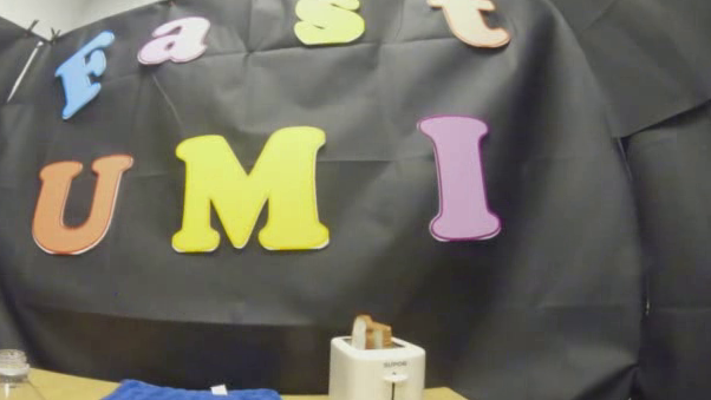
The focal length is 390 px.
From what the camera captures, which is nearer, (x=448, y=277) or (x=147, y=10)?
(x=448, y=277)

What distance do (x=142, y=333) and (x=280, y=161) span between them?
1.812 ft

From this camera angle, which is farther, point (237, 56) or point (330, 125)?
point (237, 56)

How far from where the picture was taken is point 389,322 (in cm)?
74.3

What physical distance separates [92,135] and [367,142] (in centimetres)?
76.6

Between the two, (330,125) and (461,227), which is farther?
(330,125)

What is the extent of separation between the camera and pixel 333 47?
0.959m

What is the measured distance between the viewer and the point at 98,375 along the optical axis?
0.649m

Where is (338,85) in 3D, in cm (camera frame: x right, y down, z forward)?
(-3.2, -33.1, 91.7)

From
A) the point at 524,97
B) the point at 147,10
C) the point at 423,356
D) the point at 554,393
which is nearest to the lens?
the point at 423,356

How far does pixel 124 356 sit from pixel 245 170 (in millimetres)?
579

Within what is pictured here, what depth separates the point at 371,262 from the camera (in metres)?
0.764

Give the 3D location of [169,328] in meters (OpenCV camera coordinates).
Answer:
(-0.402, 0.314, 0.703)

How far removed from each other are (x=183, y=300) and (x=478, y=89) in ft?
2.944

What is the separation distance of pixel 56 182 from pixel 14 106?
1.670ft

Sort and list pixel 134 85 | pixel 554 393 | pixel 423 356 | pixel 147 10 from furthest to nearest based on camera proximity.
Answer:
pixel 147 10 → pixel 134 85 → pixel 554 393 → pixel 423 356

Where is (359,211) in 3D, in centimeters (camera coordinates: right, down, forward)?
(0.9, 2.8, 80.2)

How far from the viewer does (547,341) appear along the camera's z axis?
0.694 metres

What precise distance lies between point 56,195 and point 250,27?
791mm

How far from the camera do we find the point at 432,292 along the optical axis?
0.757m

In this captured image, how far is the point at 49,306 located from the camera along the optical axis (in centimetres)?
68.2

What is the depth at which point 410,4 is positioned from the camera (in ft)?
3.312

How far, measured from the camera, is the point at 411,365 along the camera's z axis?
0.510 m
